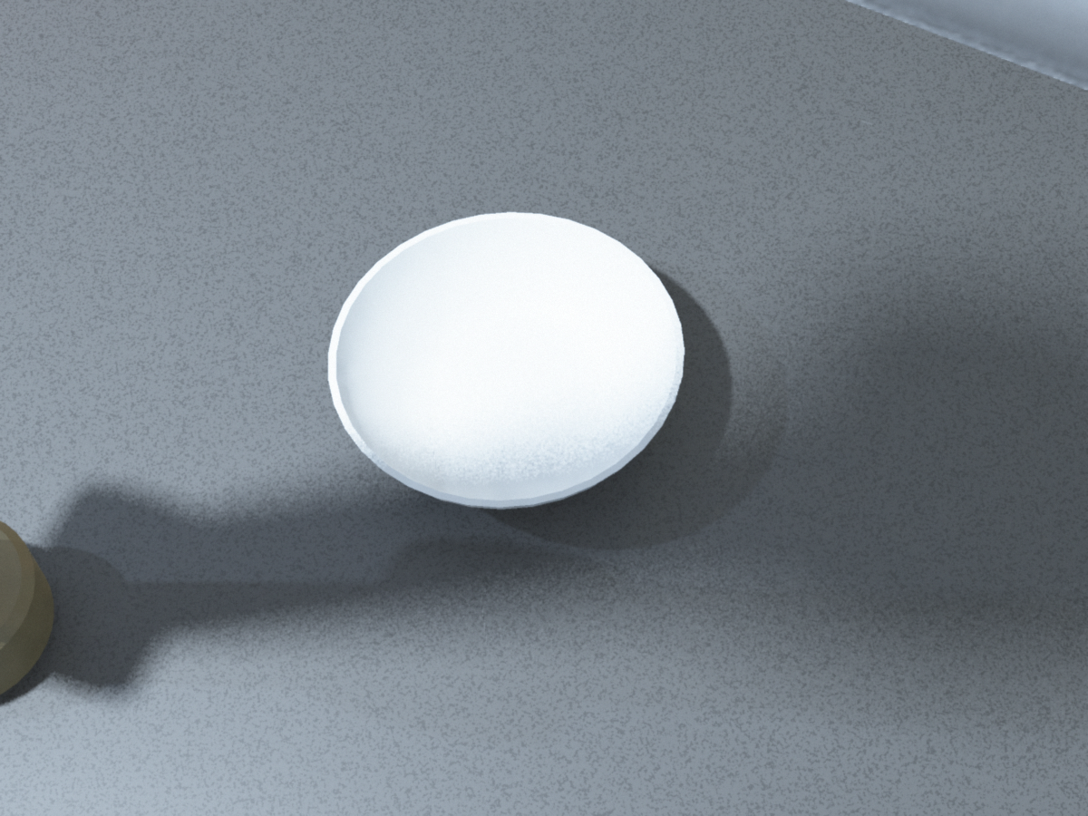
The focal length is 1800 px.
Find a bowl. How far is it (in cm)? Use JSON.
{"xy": [506, 360], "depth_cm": 76.9}
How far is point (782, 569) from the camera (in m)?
0.713
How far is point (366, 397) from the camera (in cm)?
74.4
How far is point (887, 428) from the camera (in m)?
0.747
